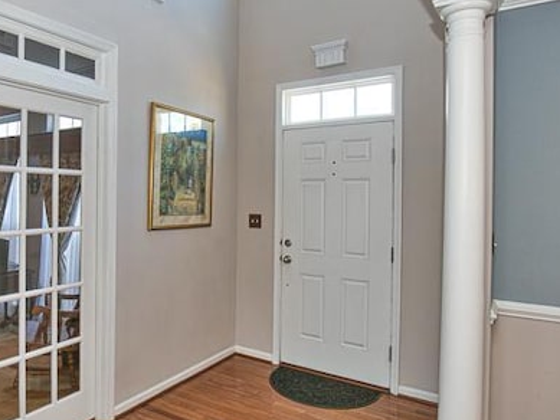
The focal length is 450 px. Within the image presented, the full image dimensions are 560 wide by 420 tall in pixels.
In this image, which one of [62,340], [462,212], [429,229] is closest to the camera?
[462,212]

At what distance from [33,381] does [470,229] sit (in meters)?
2.43

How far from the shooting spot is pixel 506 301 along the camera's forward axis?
2.74 metres

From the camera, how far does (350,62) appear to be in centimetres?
371

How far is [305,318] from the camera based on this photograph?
395 cm

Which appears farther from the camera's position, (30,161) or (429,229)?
(429,229)

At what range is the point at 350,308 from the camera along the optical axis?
3.78m

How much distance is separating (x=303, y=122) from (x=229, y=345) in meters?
2.14

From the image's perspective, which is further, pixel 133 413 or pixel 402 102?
pixel 402 102

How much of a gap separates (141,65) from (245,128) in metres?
1.36

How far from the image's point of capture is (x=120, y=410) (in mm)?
2905

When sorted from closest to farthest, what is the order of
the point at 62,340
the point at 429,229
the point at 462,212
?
the point at 462,212 → the point at 62,340 → the point at 429,229

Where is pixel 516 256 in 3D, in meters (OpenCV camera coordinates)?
(1.28, 0.25, 2.72)

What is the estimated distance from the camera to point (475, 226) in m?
2.15

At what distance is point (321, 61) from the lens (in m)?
3.75

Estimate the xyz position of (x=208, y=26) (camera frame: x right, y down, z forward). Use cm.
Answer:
(-62, -157, 369)

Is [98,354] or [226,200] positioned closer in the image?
[98,354]

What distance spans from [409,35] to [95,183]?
101 inches

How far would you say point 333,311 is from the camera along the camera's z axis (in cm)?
384

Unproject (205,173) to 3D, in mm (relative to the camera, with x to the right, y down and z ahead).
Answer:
(-646, -314, 3721)

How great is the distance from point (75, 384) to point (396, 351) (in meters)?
2.34

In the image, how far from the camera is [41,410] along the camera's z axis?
2.44 meters

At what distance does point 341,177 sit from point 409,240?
0.71 m
